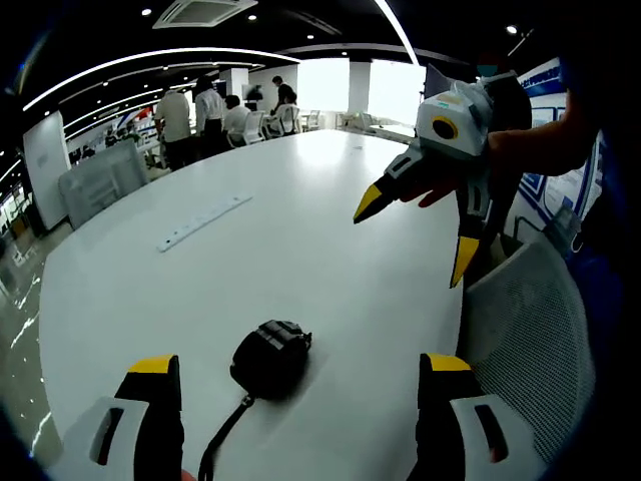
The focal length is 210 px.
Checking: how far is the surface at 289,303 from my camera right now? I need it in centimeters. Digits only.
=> 30.5
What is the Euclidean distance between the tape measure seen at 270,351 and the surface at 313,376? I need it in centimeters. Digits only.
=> 8.6
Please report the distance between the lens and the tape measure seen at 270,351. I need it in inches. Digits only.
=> 6.9
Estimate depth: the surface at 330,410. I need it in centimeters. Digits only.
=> 19.1
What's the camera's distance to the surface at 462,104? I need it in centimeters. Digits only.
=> 12.1
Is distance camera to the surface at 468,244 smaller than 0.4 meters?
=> yes
